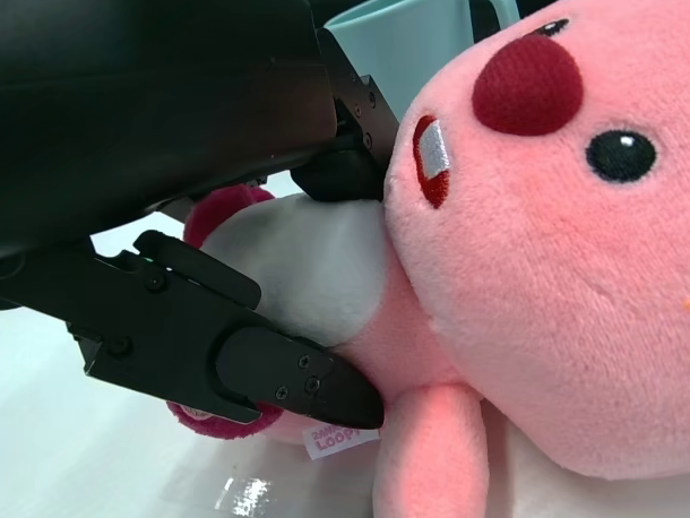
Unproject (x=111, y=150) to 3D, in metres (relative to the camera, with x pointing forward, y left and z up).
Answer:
(0.062, 0.032, 0.015)

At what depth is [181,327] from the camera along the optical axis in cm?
8.4

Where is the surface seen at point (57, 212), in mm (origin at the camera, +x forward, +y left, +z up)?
(60, 39, 6)

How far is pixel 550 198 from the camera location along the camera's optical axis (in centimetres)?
8.1

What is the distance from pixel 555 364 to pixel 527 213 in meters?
0.03

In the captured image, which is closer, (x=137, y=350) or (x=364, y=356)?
(x=137, y=350)

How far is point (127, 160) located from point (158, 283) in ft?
0.09

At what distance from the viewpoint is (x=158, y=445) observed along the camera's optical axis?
168 millimetres

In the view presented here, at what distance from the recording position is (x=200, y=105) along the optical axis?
70 mm

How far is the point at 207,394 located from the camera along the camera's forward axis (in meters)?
0.09

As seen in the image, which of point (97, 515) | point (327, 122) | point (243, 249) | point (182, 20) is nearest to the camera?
point (182, 20)

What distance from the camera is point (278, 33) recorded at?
7.9 centimetres

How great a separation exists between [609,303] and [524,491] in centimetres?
6.3

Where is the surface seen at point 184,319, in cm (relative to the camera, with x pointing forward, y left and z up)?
(8.5, 3.0, -1.1)

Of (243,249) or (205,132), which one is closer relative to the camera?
(205,132)

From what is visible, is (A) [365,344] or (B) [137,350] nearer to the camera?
(B) [137,350]

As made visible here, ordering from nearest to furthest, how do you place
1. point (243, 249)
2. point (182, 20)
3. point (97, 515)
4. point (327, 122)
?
point (182, 20) < point (327, 122) < point (243, 249) < point (97, 515)

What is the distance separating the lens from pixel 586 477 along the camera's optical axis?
11.1 cm

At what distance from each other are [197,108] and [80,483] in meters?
0.16

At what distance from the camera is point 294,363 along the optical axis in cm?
9.9

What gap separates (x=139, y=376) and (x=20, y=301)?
0.90 inches

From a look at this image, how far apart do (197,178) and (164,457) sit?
0.427ft

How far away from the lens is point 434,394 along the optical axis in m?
0.11
